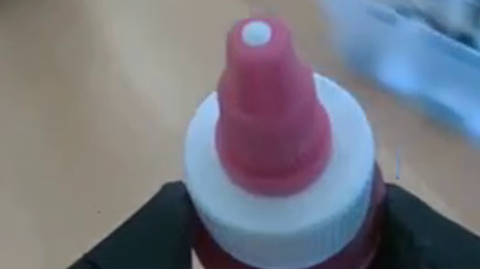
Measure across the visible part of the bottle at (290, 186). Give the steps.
Physical size ≈ 2.7 cm
Endpoints: (192, 200), (379, 174)
Size in the image = √((379 - 192)² + (200 - 174)²) = 189 px
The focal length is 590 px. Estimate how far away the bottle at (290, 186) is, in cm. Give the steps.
Depth = focal length × physical size / size in the image = 590 × 2.7 / 189 = 8.4 cm
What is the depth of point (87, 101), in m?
0.377
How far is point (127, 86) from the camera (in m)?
0.380
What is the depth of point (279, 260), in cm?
8.6
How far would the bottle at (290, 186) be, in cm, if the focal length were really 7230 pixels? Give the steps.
Depth = focal length × physical size / size in the image = 7230 × 2.7 / 189 = 103.3 cm
